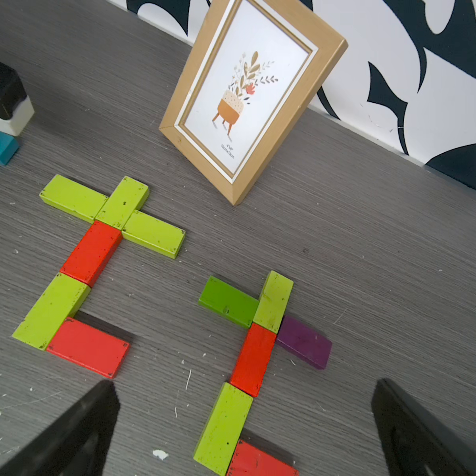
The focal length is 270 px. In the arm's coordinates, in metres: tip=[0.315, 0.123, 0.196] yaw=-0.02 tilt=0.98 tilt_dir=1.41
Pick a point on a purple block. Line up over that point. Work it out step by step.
Purple block: pixel (305, 342)
Where the gripper would land: (210, 395)
Offset right in the picture ≈ 0.094 m
Offset up in the picture ≈ 0.046 m
Picture right, in the arm's axes = (cos(yaw), sin(yaw)) = (cos(-0.02), sin(-0.02)) = (1.000, -0.020)
Picture up, in the arm's axes = (-sin(yaw), cos(yaw)) = (0.020, 1.000)
Move = offset right × picture right + offset up × picture up = 0.094 × (1.000, -0.020) + 0.046 × (0.020, 1.000) = (0.095, 0.044) m
Target = tip + move = (0.315, 0.123) + (0.095, 0.044) = (0.410, 0.167) m
Length of the move = √(0.095² + 0.044²) = 0.105 m
Lined up before the move (within 0.02 m)? 0.105 ≥ 0.02, so no
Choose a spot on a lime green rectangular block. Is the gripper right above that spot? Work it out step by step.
Lime green rectangular block: pixel (75, 199)
Where the gripper would land: (210, 395)
Offset right in the picture ≈ -0.160 m
Offset up in the picture ≈ 0.172 m
Picture right, in the arm's axes = (cos(yaw), sin(yaw)) = (cos(-0.02), sin(-0.02)) = (1.000, -0.020)
Picture up, in the arm's axes = (-sin(yaw), cos(yaw)) = (0.020, 1.000)
Move = offset right × picture right + offset up × picture up = -0.160 × (1.000, -0.020) + 0.172 × (0.020, 1.000) = (-0.157, 0.175) m
Target = tip + move = (0.315, 0.123) + (-0.157, 0.175) = (0.158, 0.298) m
Length of the move = √((-0.157)² + 0.175²) = 0.235 m
Lined up (within 0.02 m)? 0.235 ≥ 0.02, so no
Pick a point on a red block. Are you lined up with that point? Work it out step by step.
Red block: pixel (85, 346)
Where the gripper would land: (210, 395)
Offset right in the picture ≈ -0.113 m
Offset up in the picture ≈ 0.034 m
Picture right, in the arm's axes = (cos(yaw), sin(yaw)) = (cos(-0.02), sin(-0.02)) = (1.000, -0.020)
Picture up, in the arm's axes = (-sin(yaw), cos(yaw)) = (0.020, 1.000)
Move = offset right × picture right + offset up × picture up = -0.113 × (1.000, -0.020) + 0.034 × (0.020, 1.000) = (-0.112, 0.036) m
Target = tip + move = (0.315, 0.123) + (-0.112, 0.036) = (0.203, 0.159) m
Length of the move = √((-0.112)² + 0.036²) = 0.118 m
Lined up (within 0.02 m)? 0.118 ≥ 0.02, so no
